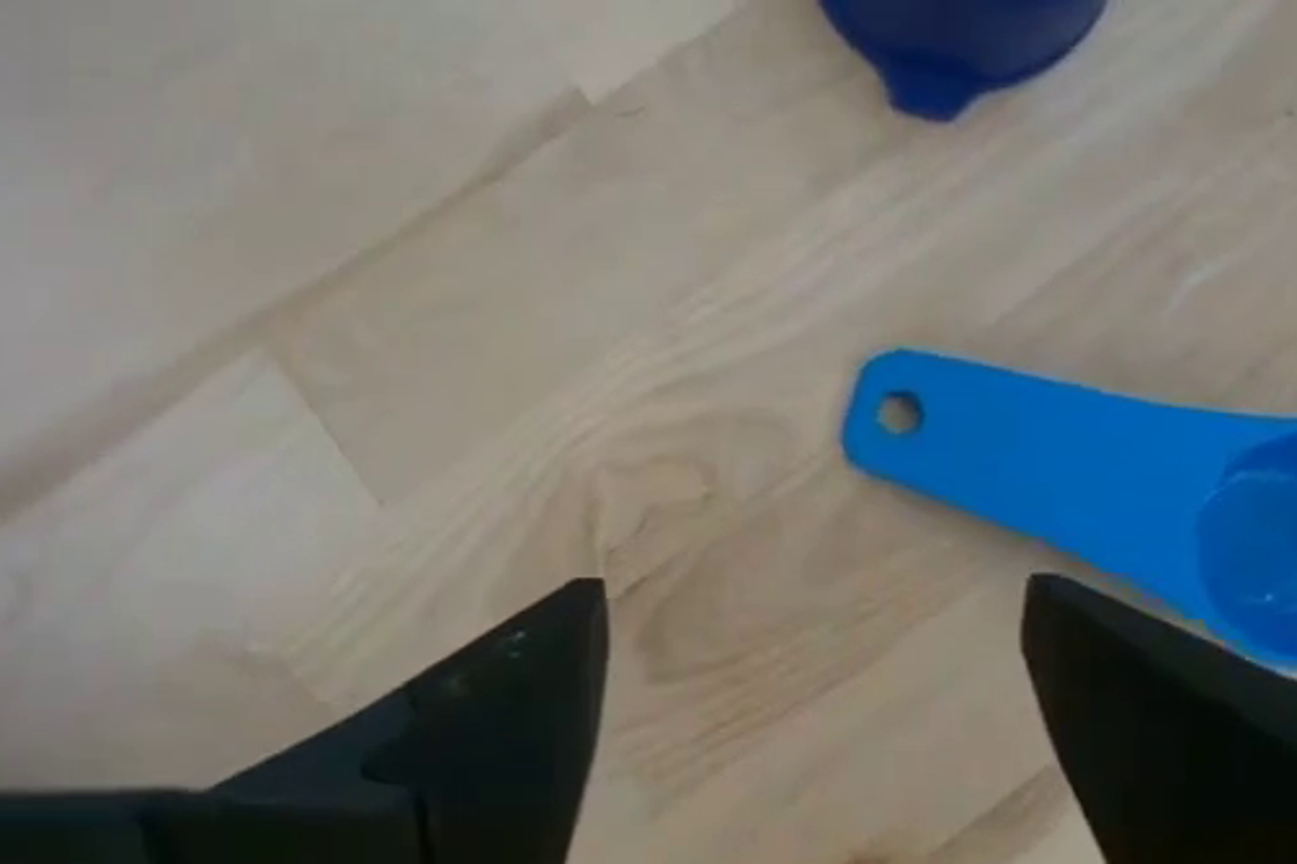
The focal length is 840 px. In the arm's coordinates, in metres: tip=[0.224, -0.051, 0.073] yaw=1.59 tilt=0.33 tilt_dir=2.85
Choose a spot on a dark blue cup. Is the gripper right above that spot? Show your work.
Dark blue cup: pixel (950, 50)
Spot straight below the gripper: (741, 539)
Gap right in the image ≈ 0.048 m
Gap up in the image ≈ 0.113 m
Image right, in the arm's axes = (cos(yaw), sin(yaw)) = (cos(1.59), sin(1.59)) = (-0.019, 1.000)
Image up, in the arm's axes = (-sin(yaw), cos(yaw)) = (-1.000, -0.019)
Move = gap right * image right + gap up * image up = 0.048 * (-0.019, 1.000) + 0.113 * (-1.000, -0.019) = (-0.114, 0.046) m
Goal = tip + move = (0.224, -0.051) + (-0.114, 0.046) = (0.110, -0.005) m
Length of the move = sqrt((-0.114)^2 + 0.046^2) = 0.123 m
Lined up (within 0.02 m)? 0.123 >= 0.02, so no
